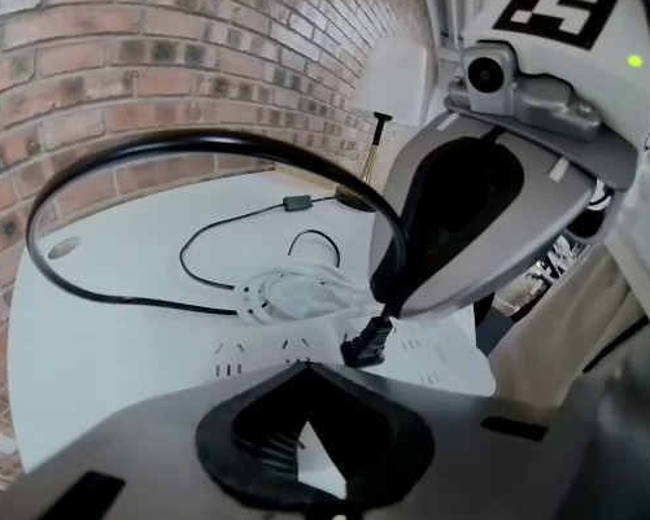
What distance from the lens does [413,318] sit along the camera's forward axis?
79 millimetres

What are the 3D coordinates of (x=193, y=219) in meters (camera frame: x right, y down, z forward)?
(-0.208, -0.067, 0.271)

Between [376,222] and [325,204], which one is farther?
[325,204]

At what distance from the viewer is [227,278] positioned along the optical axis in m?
0.19

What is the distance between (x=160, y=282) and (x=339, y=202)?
394 millimetres

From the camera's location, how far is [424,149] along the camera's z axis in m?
0.10

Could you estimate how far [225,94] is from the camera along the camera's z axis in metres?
0.34

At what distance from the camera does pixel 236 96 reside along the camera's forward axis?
37.3 cm

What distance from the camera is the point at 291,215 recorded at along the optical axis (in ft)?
1.14

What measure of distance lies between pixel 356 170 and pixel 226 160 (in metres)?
0.98

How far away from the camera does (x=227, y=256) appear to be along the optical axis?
222mm

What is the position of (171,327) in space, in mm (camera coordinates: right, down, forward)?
(-129, 57, 131)

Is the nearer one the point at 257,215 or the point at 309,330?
the point at 309,330

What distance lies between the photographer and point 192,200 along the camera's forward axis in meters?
0.32

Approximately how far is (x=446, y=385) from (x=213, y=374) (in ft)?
0.50

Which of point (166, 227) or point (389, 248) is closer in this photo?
point (389, 248)

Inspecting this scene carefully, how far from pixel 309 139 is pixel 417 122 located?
45.9cm
